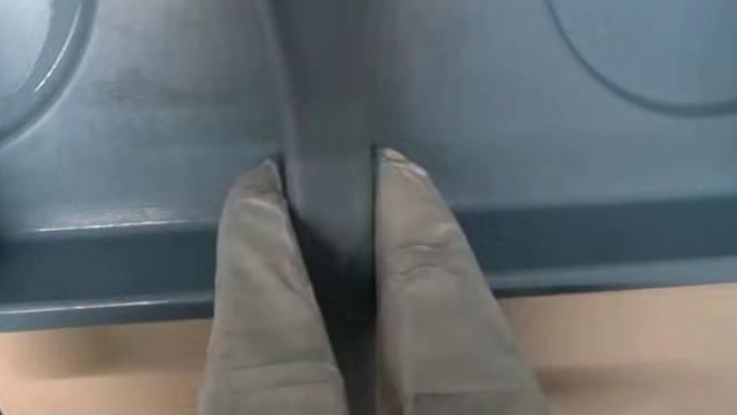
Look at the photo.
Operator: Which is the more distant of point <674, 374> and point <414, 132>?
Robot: point <674, 374>
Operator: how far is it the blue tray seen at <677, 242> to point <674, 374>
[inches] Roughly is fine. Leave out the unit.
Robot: 3
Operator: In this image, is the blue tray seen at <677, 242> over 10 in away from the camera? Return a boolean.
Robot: false
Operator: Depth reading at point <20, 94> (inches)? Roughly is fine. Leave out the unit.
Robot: 5
